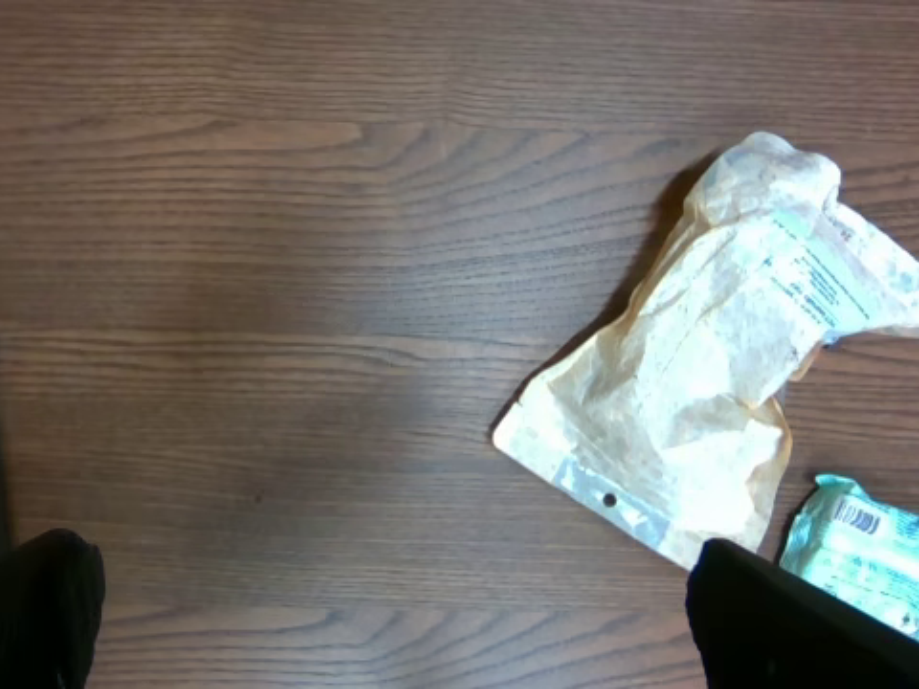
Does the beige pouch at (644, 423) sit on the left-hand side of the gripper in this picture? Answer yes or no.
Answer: No
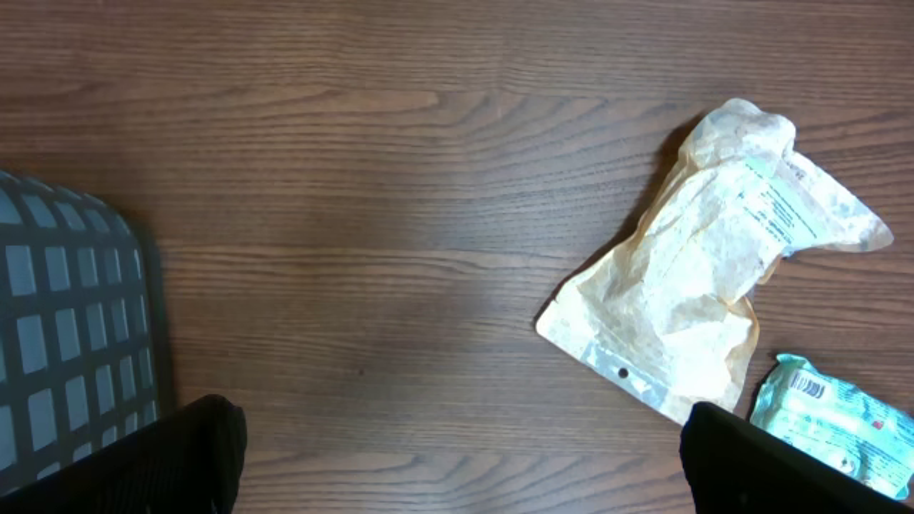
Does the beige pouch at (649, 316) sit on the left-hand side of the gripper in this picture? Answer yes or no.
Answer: No
